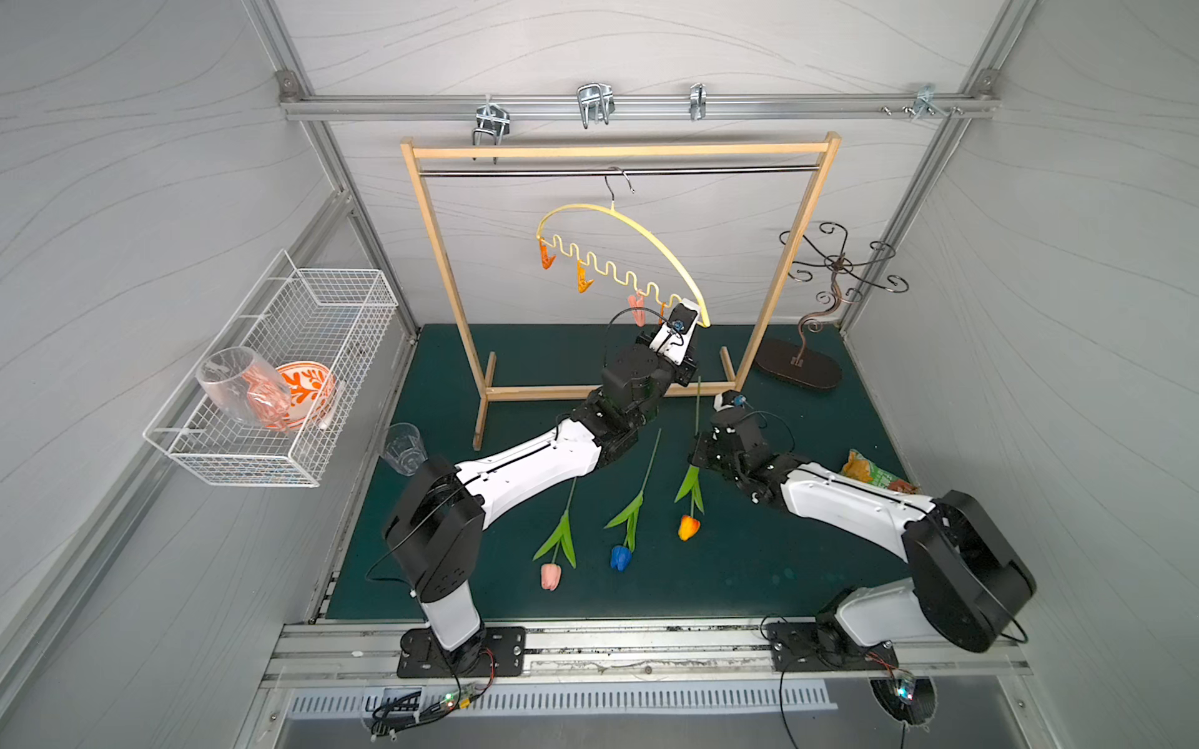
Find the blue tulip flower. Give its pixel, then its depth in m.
(621, 555), 0.826 m
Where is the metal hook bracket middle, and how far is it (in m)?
(596, 100), 0.783 m
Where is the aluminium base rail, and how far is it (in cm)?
(306, 650), 75.0 cm
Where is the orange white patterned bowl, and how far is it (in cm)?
(311, 386), 69.0 cm
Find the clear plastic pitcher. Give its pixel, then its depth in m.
(235, 378), 0.491 m
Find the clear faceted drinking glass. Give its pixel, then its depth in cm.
(405, 452), 98.4 cm
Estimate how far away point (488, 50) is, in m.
0.78
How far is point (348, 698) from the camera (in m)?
0.71
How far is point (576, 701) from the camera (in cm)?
71.2
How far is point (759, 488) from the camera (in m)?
0.65
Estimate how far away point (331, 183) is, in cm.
93.0
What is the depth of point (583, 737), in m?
0.68
